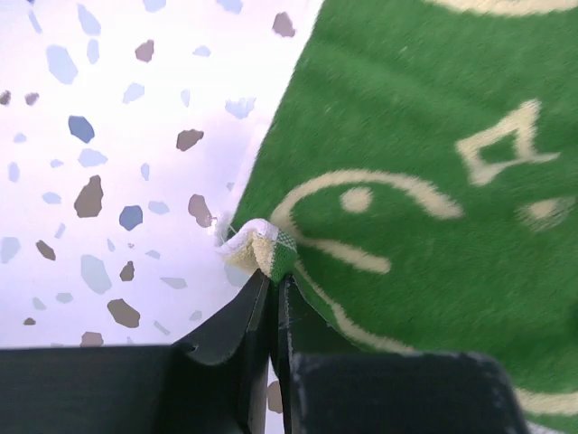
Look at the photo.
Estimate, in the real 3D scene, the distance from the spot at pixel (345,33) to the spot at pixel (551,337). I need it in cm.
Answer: 15.8 centimeters.
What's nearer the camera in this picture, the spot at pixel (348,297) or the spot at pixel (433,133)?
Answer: The spot at pixel (433,133).
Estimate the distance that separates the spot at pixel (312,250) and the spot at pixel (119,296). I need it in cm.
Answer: 11.4 centimeters.
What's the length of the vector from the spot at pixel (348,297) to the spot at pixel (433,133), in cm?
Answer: 8.4 centimeters.
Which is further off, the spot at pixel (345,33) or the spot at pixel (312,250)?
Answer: The spot at pixel (312,250).
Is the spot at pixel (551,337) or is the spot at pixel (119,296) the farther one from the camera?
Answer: The spot at pixel (119,296).
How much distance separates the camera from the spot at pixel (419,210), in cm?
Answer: 15.4 centimeters.
